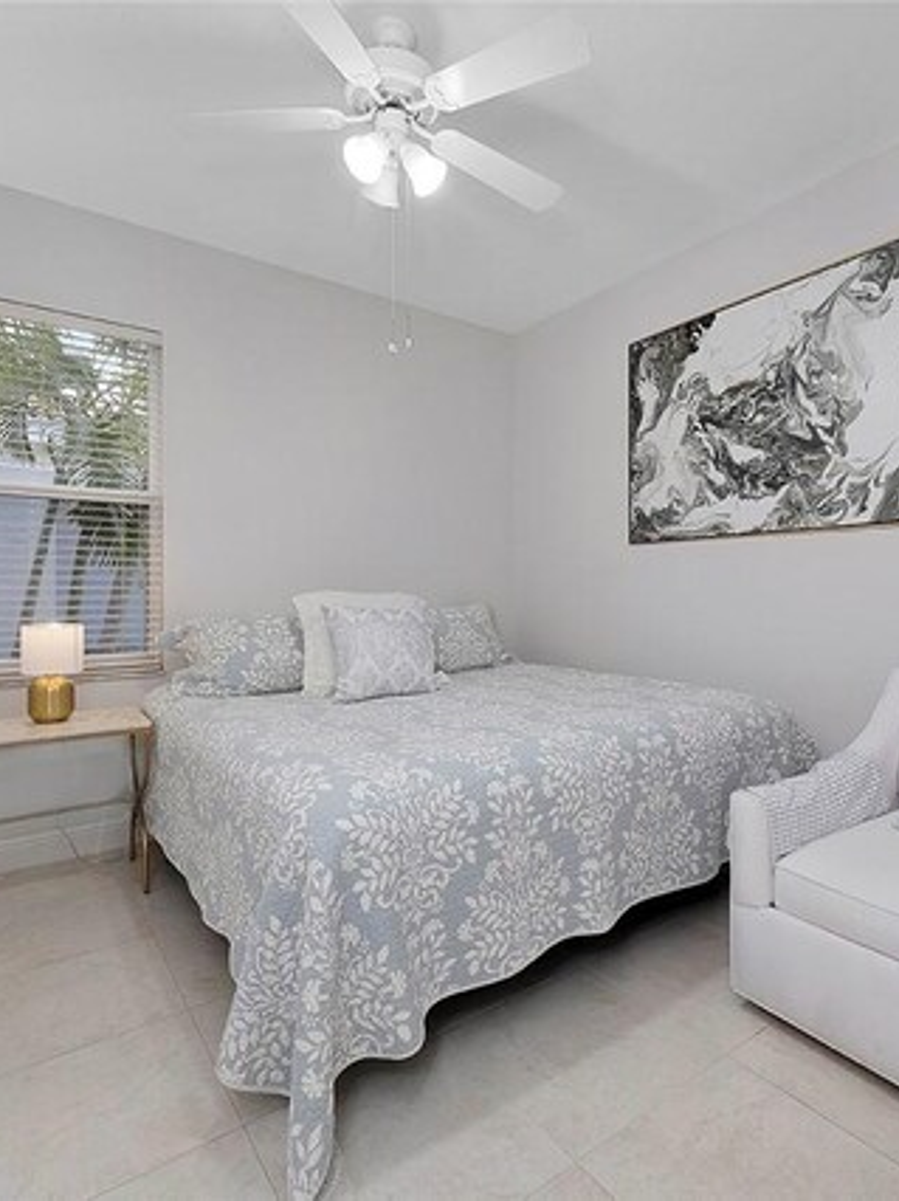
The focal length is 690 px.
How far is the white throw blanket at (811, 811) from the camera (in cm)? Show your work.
Endpoints: (766, 823), (886, 773)
Actual span ~ 36.0 cm
Apparent span = sqrt((886 - 766)**2 + (823 - 773)**2) = 130 px
Depth = focal length * actual span / apparent span = 690 * 36.0 / 130 = 191.1 cm
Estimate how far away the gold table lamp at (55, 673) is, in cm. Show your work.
Endpoints: (51, 621), (51, 725)
Actual span ~ 37.0 cm
Apparent span = 725 - 621 = 104 px
Depth = focal length * actual span / apparent span = 690 * 37.0 / 104 = 245.5 cm
